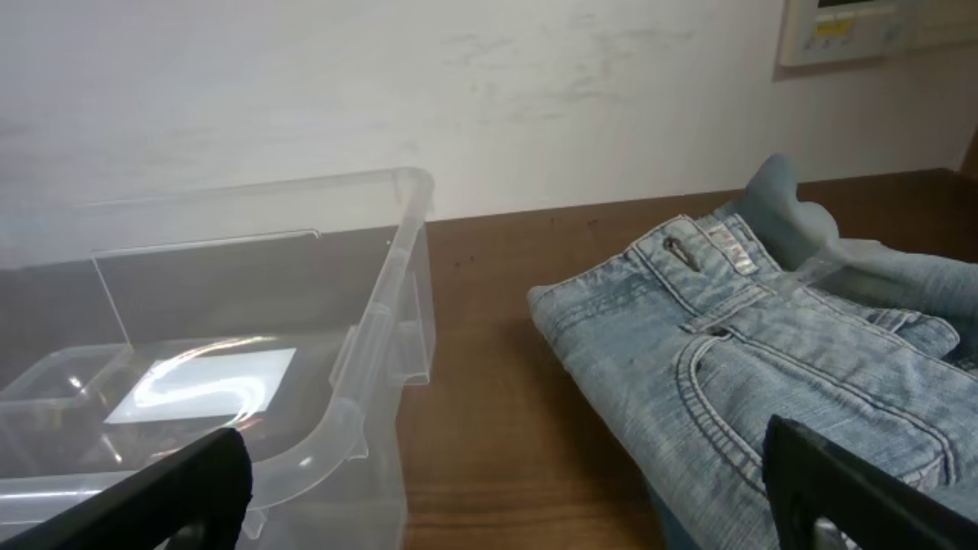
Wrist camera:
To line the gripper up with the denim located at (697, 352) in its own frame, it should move 10 cm to the right and 6 cm down.
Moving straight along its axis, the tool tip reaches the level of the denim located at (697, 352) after 13 cm.
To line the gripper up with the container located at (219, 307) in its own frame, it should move 23 cm to the left and 13 cm down.
